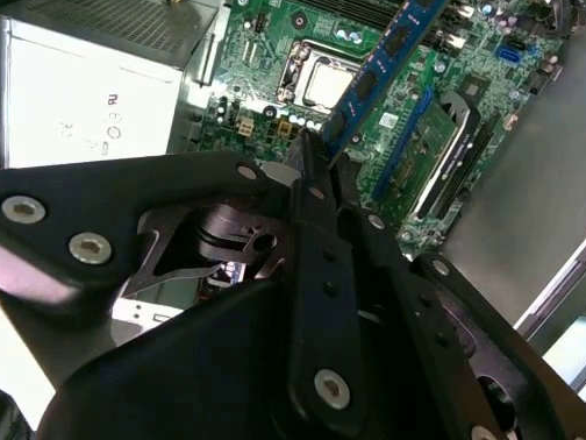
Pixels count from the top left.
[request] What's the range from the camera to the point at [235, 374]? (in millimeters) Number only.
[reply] 69
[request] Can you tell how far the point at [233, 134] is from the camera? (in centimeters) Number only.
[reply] 37.7
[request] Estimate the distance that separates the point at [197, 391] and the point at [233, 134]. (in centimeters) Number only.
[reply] 32.9
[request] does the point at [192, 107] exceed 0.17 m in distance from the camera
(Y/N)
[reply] Y.
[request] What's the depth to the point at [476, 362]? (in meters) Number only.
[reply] 0.107
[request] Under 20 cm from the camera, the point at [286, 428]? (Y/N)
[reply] Y.
